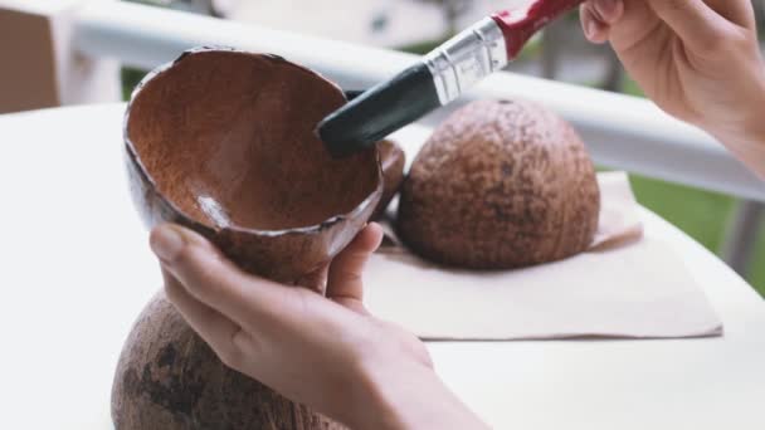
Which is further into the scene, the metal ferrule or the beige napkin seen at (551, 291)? The beige napkin
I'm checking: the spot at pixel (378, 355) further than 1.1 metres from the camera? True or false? False
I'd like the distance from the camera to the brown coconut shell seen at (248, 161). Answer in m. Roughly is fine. Around 0.68 metres
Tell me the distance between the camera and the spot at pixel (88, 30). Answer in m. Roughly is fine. Around 1.21 metres
